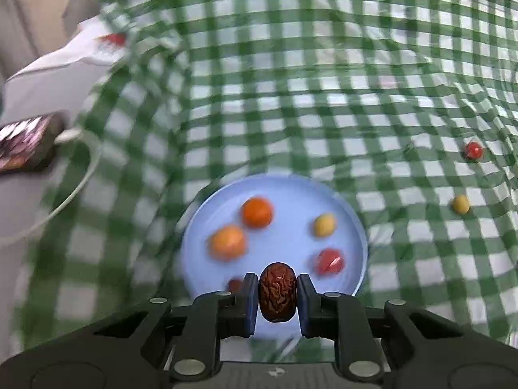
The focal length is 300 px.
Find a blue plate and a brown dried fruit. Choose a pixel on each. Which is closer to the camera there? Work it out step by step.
Blue plate: at (299, 198), depth ≈ 37.0 cm
Brown dried fruit: at (277, 283), depth ≈ 13.3 cm
Comparison: 13.3 < 37.0
Closer: brown dried fruit
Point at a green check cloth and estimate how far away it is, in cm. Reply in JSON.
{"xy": [352, 66], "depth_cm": 53.7}
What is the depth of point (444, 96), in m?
0.515
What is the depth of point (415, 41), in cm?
52.7
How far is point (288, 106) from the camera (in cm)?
49.6
